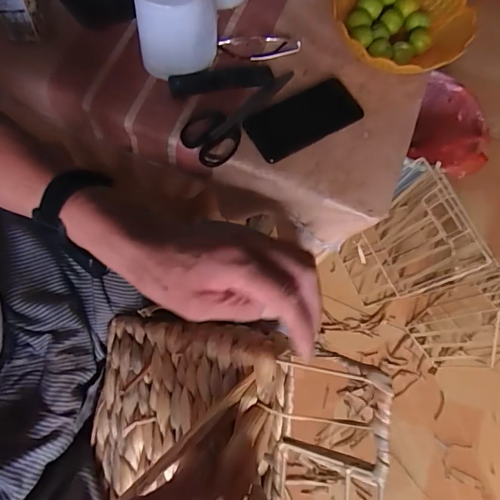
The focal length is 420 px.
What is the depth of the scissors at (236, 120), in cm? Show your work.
Edge pixels: (169, 79), (291, 78)
Physical size parallel to the image plane ~ 17.2 cm
Apparent size = sqrt((291 - 169)**2 + (79 - 78)**2) = 122 px
Depth = focal length * physical size / apparent size = 420 * 17.2 / 122 = 59.2 cm
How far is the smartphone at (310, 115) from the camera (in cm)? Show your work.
Edge pixels: (253, 144), (351, 94)
Physical size parallel to the image plane ~ 15.5 cm
Apparent size = sqrt((351 - 253)**2 + (144 - 94)**2) = 110 px
Depth = focal length * physical size / apparent size = 420 * 15.5 / 110 = 59.2 cm
